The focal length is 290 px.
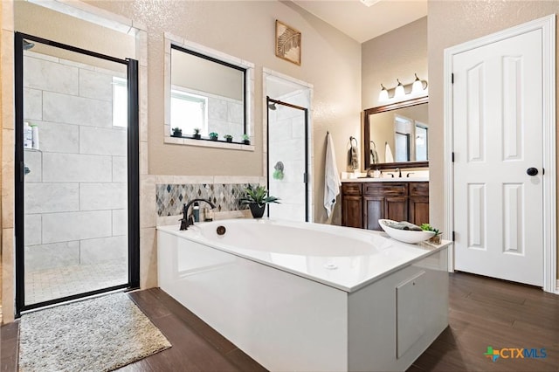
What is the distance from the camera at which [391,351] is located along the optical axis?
1207 mm

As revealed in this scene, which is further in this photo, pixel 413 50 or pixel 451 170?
pixel 413 50

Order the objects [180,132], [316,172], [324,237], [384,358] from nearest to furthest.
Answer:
[384,358], [324,237], [180,132], [316,172]

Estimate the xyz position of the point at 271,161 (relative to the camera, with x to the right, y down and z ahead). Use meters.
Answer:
(-0.12, -0.35, 4.07)

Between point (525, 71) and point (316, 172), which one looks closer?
point (525, 71)

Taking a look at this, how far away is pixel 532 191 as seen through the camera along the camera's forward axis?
2.32 m

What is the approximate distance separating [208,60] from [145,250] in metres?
1.88

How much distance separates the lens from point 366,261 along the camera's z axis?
4.24 feet

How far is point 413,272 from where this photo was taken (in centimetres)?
135

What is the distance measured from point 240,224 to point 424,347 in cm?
171

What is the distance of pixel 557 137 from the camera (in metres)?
2.22

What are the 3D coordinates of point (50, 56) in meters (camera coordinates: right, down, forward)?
(-2.27, -1.28, 2.86)

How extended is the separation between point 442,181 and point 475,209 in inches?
14.8

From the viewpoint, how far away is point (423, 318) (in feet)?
4.72

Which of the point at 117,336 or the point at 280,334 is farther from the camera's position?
the point at 117,336

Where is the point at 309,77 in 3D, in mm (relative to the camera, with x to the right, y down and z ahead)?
(389, -1405, 3729)

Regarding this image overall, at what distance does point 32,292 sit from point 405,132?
169 inches

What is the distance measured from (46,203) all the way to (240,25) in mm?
2666

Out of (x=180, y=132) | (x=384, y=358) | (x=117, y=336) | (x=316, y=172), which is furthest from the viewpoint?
(x=316, y=172)

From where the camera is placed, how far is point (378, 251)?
5.08 feet

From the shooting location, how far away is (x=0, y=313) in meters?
1.81

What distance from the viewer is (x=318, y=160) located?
151 inches

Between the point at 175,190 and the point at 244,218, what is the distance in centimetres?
73
